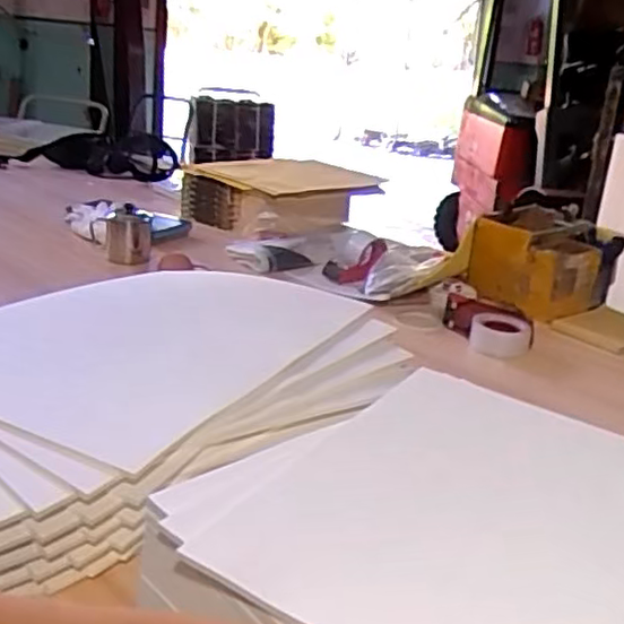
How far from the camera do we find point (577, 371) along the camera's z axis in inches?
46.57

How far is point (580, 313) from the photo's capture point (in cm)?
137.7

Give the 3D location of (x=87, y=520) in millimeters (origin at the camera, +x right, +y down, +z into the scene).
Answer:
(-184, 171, 624)

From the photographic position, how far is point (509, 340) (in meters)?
1.19

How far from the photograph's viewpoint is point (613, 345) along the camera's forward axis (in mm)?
1261

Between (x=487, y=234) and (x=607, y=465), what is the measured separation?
2.651ft

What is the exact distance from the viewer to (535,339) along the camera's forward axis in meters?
1.24

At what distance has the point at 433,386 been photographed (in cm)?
73.2

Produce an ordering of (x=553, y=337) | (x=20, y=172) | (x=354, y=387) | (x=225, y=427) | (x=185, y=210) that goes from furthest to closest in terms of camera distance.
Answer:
1. (x=20, y=172)
2. (x=185, y=210)
3. (x=553, y=337)
4. (x=354, y=387)
5. (x=225, y=427)

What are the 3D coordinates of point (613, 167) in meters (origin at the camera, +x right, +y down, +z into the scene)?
(1.103, -0.527, 2.669)

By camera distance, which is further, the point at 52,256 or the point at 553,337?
the point at 52,256

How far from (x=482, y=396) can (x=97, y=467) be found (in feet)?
1.17

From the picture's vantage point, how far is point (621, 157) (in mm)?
2624

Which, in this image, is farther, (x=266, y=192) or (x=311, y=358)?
(x=266, y=192)

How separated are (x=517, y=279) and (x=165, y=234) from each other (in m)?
0.77

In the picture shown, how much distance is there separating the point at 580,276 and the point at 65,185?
1.44 meters

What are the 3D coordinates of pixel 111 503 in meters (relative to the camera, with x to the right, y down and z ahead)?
(-0.167, 0.159, 0.631)

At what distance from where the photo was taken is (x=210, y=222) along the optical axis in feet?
5.77

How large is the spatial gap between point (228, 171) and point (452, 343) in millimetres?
811

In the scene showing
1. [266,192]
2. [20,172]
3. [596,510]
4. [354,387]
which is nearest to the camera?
[596,510]

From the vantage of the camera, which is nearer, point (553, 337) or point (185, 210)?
point (553, 337)

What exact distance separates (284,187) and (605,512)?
1.21 meters

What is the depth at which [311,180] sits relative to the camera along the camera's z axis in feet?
5.71
